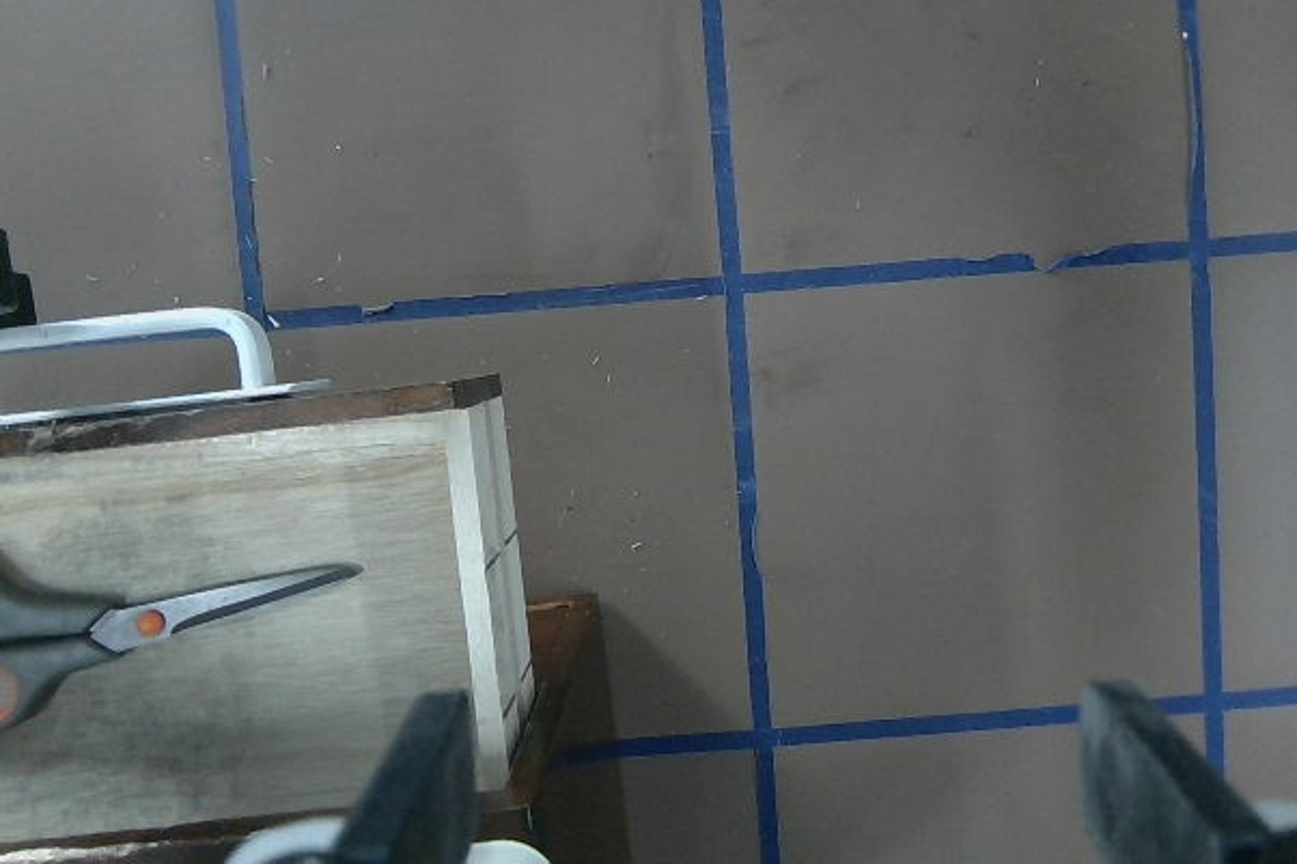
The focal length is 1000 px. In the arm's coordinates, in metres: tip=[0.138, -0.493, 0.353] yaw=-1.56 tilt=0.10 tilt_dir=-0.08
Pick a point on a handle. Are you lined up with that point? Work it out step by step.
Handle: pixel (35, 669)
Spot straight below the gripper: (719, 458)
Gap right in the image ≈ -0.266 m
Gap up in the image ≈ -0.059 m
Image right, in the arm's axes = (cos(yaw), sin(yaw)) = (cos(-1.56), sin(-1.56)) = (0.011, -1.000)
Image up, in the arm's axes = (-sin(yaw), cos(yaw)) = (1.000, 0.011)
Move = gap right × image right + gap up × image up = -0.266 × (0.011, -1.000) + (-0.059) × (1.000, 0.011) = (-0.062, 0.265) m
Target = tip + move = (0.138, -0.493) + (-0.062, 0.265) = (0.076, -0.228) m
Length of the move = √((-0.062)² + 0.265²) = 0.272 m
Lined up (within 0.02 m)? 0.272 ≥ 0.02, so no
